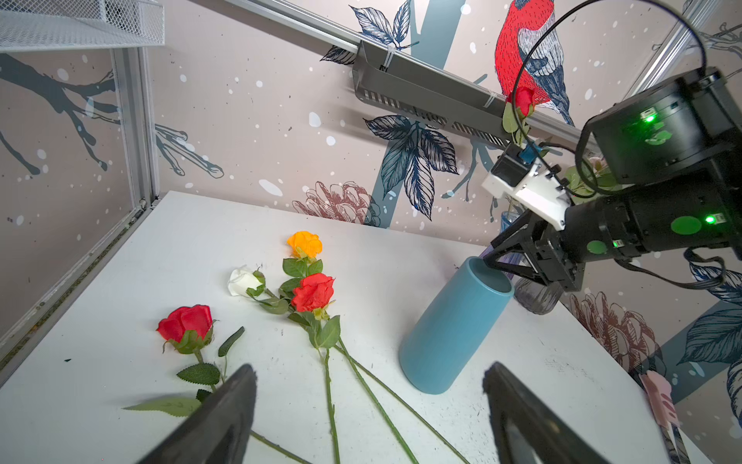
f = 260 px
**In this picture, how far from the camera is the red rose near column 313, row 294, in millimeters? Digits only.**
436

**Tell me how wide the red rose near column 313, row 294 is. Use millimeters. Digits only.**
66

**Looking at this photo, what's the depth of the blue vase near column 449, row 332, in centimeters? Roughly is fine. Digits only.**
37

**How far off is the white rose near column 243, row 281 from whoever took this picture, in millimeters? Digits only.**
444

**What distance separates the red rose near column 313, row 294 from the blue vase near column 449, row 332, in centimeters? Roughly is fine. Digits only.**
22

